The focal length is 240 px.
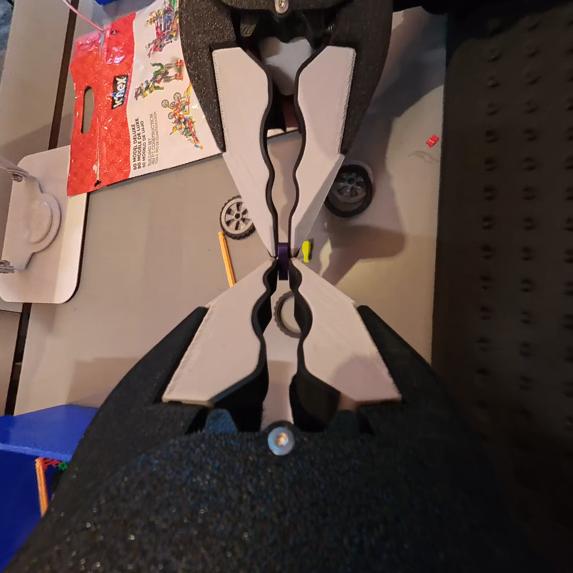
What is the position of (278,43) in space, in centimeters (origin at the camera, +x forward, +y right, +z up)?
(11.9, -0.4, 12.1)

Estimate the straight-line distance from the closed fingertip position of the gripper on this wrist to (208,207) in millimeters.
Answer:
167

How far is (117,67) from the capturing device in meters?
0.329

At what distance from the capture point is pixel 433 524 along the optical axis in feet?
0.133

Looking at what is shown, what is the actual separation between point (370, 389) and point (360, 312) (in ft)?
0.108

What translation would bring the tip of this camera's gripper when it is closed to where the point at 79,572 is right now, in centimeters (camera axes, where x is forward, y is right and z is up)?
(-11.6, -3.1, -5.8)

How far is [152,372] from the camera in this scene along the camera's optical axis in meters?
0.070

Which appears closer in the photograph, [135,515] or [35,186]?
[135,515]

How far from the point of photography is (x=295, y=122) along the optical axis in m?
0.168

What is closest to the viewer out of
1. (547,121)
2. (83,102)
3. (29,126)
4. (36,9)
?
(547,121)

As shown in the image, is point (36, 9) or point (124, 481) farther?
point (36, 9)

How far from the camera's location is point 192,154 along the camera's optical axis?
0.283 metres

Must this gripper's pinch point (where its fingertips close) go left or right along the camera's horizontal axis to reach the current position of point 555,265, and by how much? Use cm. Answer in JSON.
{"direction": "right", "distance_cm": 18.0}

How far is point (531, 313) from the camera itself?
0.533ft

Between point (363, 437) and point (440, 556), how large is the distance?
0.062 ft

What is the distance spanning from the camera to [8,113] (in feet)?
1.340

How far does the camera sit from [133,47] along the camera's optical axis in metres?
0.328

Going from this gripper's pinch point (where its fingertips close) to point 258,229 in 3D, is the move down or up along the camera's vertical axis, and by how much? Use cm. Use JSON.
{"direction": "up", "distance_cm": 2.0}

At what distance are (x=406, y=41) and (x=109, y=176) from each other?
1.198ft

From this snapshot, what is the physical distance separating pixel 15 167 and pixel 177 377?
1.560 feet

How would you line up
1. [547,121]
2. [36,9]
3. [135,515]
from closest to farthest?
[135,515], [547,121], [36,9]

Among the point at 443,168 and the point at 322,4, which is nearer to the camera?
the point at 322,4

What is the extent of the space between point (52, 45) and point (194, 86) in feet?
1.724

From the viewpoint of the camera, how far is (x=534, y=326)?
0.529 feet

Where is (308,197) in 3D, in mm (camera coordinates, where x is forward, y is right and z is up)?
(132, 12, 49)

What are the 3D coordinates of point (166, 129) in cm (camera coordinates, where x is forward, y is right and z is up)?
(29.8, -14.8, 19.4)

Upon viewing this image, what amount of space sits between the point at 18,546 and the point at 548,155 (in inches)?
23.94
